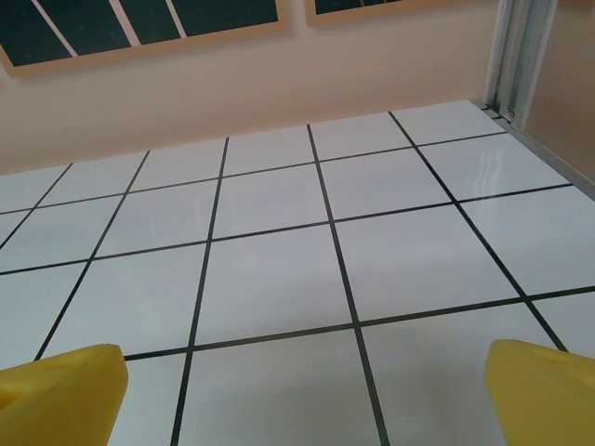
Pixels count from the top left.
Tell me the distance from the viewpoint to the point at [408, 129].
A. 66.7 cm
B. 184.9 cm
C. 111.1 cm
D. 40.1 cm
=> D
Between the point at [390, 115] and the point at [408, 129], how far is it?
A. 1.2 cm
B. 2.3 cm
C. 4.5 cm
=> C
Compute the depth of the point at [248, 360] in camera coordinates.
A. 20.7 cm
B. 33.8 cm
C. 7.7 cm
D. 12.6 cm
=> A
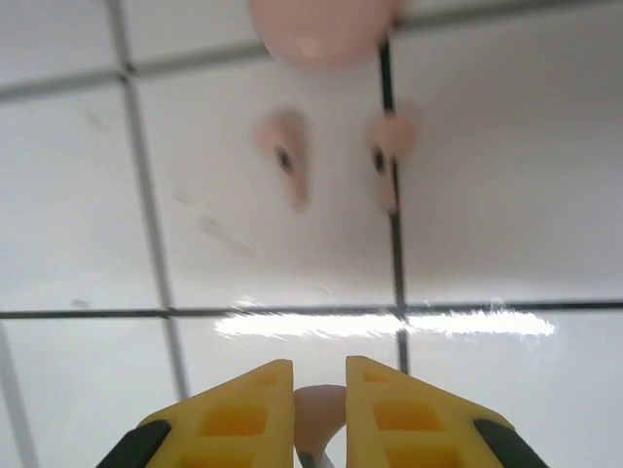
Tell me the distance from the viewpoint to the point at [245, 183].
A. 7.8 cm
B. 54.9 cm
C. 28.6 cm
D. 14.9 cm
=> D
Between the point at [73, 369] and the point at [599, 181], how far is it?
A. 23.5 cm
B. 12.1 cm
=> A
Compute the depth of the point at [543, 223] in camera coordinates.
A. 7.1 cm
B. 13.1 cm
=> B
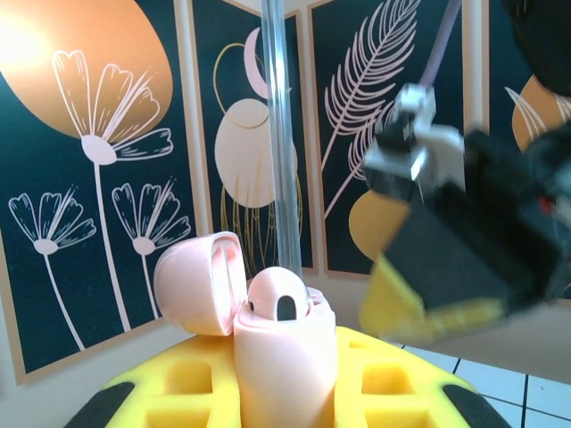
Tell me the distance from the viewpoint to the point at [132, 397].
A. 4.3 cm
B. 6.2 cm
=> B
Between the point at [132, 397] and the point at [452, 355], how far is it?
A. 115.7 cm
B. 78.4 cm
C. 53.1 cm
=> B
Compute the depth of the point at [245, 325] in camera coordinates.
A. 15.1 cm
B. 7.1 cm
C. 69.3 cm
D. 32.3 cm
=> B
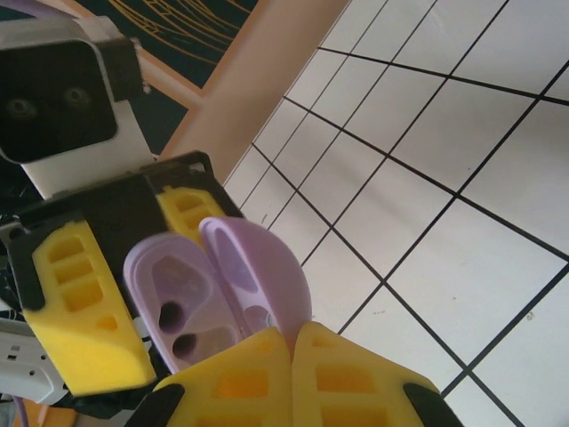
Tell me the distance from the viewpoint to the point at [355, 278].
A. 16.6 cm
B. 34.9 cm
C. 7.9 cm
=> B
Between the point at [355, 278] and the point at [206, 15], how far is it?
A. 33.7 cm
B. 15.2 cm
C. 50.3 cm
D. 22.6 cm
=> C
Compute the depth of the point at [340, 109] in camera coordinates.
A. 48.3 cm
B. 15.7 cm
C. 9.0 cm
D. 27.6 cm
=> A
